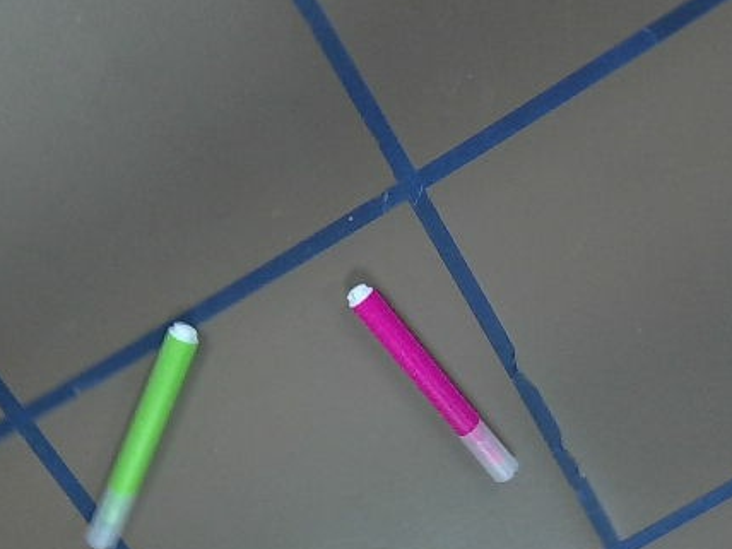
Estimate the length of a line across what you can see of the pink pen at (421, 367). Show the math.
Real span ≈ 13.2 cm
Edges: (355, 288), (511, 476)
Span in the image = √((511 - 355)² + (476 - 288)²) = 244 px
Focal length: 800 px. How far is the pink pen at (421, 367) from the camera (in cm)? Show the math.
Depth = focal length · real span / span in the image = 800 · 13.2 / 244 = 43.3 cm
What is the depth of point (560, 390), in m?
0.43
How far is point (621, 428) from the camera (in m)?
0.43
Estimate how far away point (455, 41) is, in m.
0.38
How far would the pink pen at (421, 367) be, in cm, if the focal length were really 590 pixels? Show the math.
Depth = focal length · real span / span in the image = 590 · 13.2 / 244 = 31.9 cm
